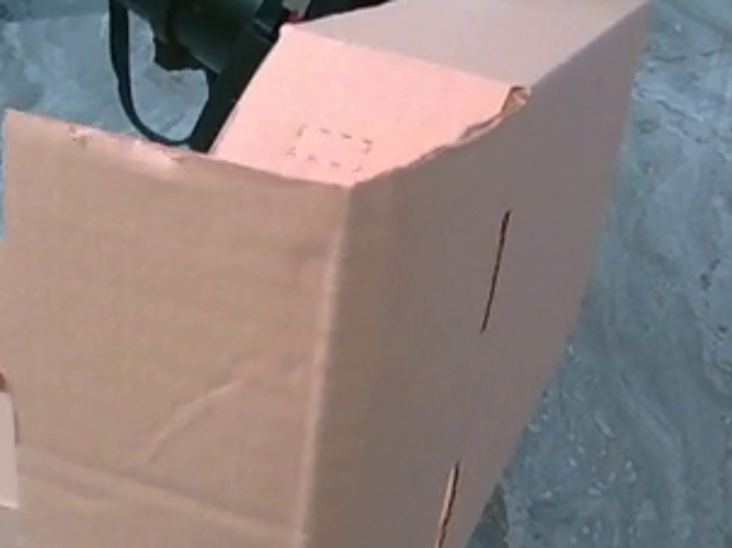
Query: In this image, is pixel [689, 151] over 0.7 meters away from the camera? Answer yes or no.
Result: no
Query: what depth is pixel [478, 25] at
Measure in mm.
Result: roughly 168 millimeters
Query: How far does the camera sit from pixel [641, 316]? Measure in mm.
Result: roughly 443 millimeters
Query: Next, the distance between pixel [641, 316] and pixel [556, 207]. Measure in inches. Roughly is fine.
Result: roughly 11 inches
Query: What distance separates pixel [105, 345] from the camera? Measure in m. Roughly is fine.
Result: roughly 0.11 meters
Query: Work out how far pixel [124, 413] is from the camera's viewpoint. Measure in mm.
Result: roughly 114 millimeters
